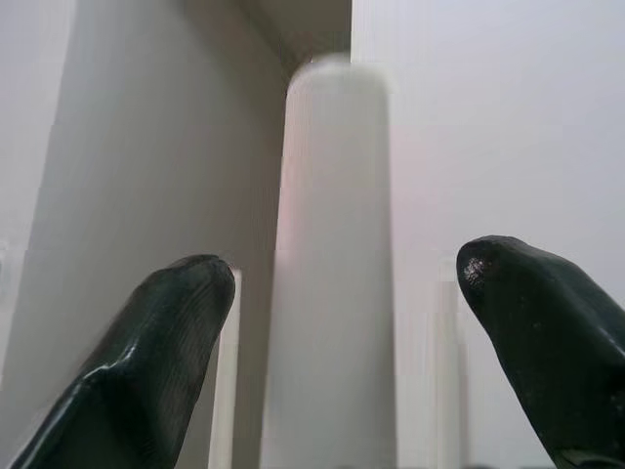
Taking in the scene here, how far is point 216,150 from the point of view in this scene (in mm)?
819

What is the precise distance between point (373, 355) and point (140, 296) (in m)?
0.052

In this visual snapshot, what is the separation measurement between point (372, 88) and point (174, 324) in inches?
3.09

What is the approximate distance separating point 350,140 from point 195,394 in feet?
0.230

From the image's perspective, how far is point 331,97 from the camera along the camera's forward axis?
0.346 ft

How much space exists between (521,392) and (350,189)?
0.187 ft

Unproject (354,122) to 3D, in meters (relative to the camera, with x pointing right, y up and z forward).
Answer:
(0.010, 0.028, 0.104)

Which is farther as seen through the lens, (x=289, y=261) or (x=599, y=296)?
(x=289, y=261)

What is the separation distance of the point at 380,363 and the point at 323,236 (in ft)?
0.107

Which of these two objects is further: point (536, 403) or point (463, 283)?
point (463, 283)

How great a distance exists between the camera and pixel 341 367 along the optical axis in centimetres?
9.1

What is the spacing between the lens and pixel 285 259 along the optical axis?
9.6 centimetres

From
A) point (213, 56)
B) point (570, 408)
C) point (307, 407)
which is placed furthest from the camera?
point (213, 56)

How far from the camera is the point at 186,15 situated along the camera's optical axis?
0.817 m

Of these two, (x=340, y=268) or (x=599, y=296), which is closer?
(x=599, y=296)

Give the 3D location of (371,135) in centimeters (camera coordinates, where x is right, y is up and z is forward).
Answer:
(1.5, 2.4, 10.4)

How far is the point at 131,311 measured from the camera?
67 millimetres

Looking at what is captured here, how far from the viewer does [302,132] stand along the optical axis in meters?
0.103

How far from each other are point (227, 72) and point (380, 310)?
0.862 meters

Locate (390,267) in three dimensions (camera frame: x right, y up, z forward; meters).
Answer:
(0.018, -0.010, 0.097)

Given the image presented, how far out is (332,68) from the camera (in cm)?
10.6

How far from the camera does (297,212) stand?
9.9 centimetres

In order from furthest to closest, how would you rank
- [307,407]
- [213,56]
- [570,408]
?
[213,56]
[307,407]
[570,408]
